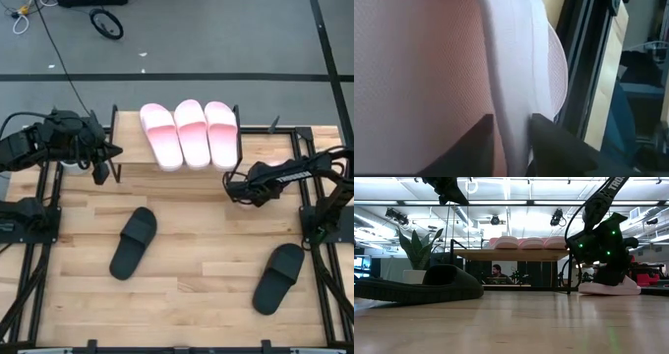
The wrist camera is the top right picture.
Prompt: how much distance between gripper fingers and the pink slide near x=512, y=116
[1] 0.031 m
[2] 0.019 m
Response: 2

